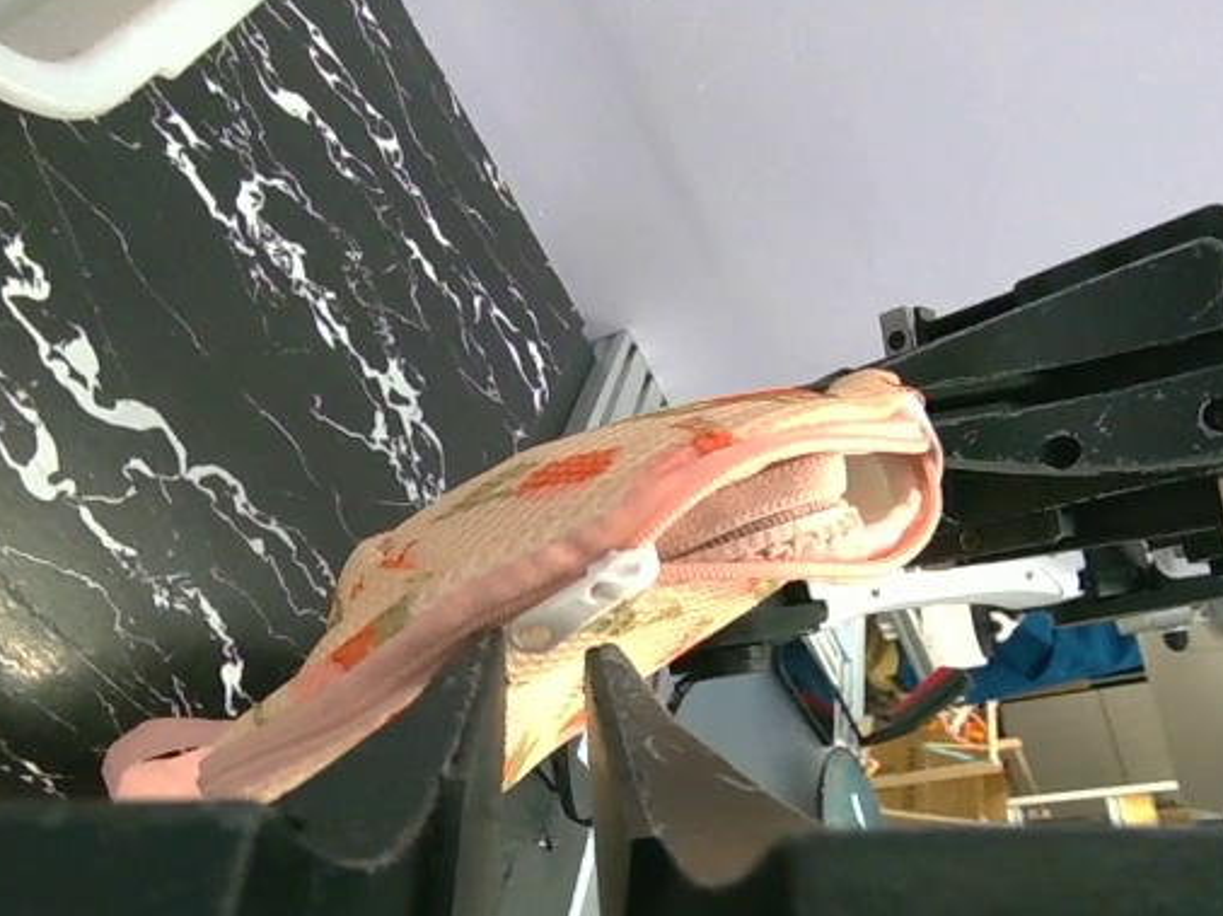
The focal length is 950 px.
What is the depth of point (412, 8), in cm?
61.6
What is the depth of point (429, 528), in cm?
18.2
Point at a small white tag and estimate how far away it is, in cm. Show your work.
Location: (624, 571)
Edges: (512, 644), (656, 554)
Span in pixels = √((656 − 512)² + (644 − 554)²) = 170 px
True span ≈ 2.5 cm
Depth = focal length × true span / span in pixels = 950 × 2.5 / 170 = 14.0 cm
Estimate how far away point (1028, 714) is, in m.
4.07
